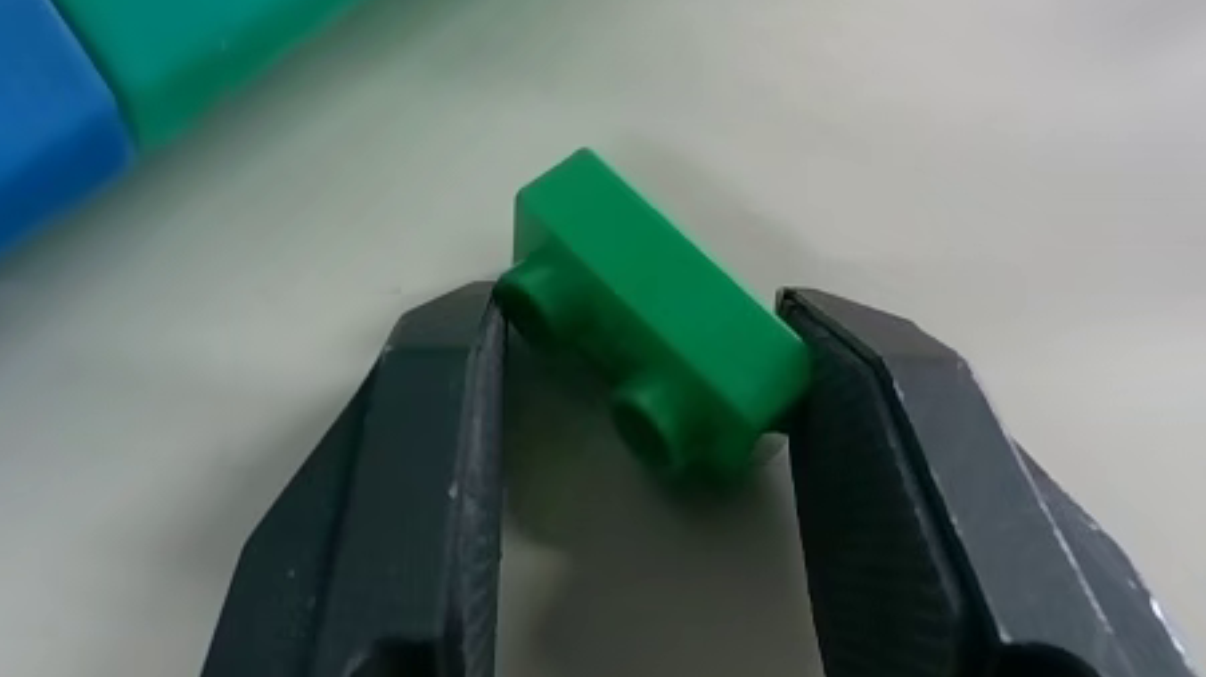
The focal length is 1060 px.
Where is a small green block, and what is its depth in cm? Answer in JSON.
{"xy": [659, 317], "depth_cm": 8.7}
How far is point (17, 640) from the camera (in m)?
0.09
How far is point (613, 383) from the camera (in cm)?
9.7
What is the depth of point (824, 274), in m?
0.11
